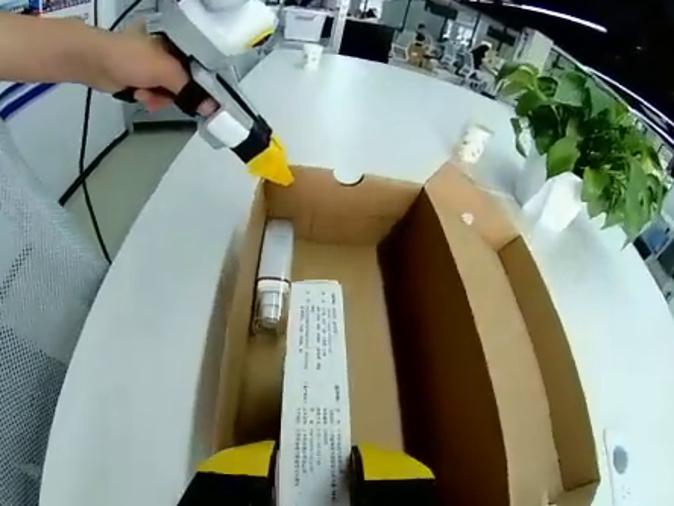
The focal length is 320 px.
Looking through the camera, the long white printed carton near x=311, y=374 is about 12.2 cm away.
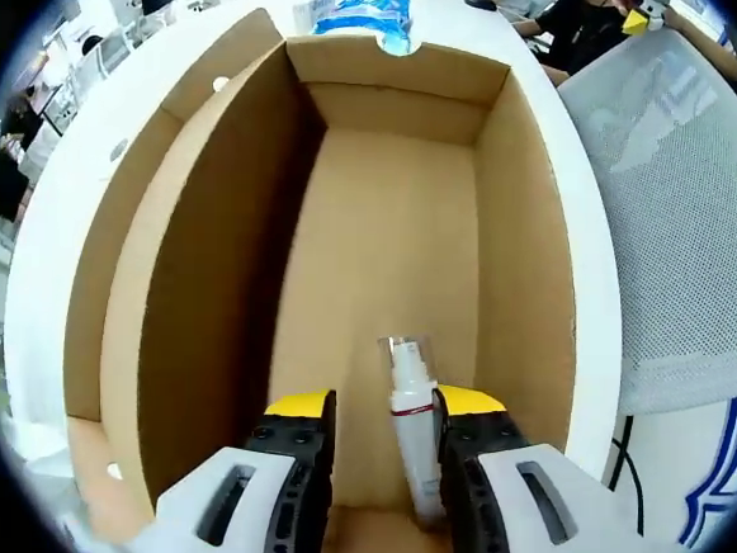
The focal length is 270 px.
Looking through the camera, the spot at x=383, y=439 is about 14.1 cm away.
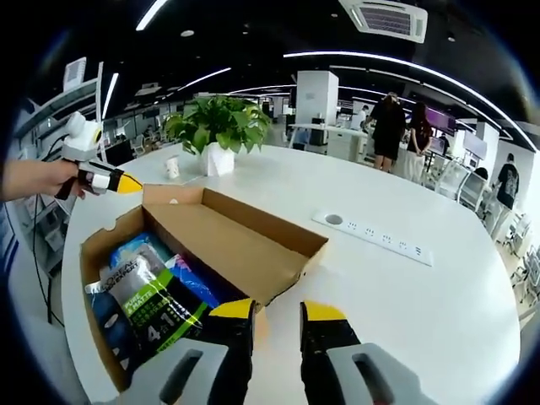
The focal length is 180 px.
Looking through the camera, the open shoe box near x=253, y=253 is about 22.7 cm away.
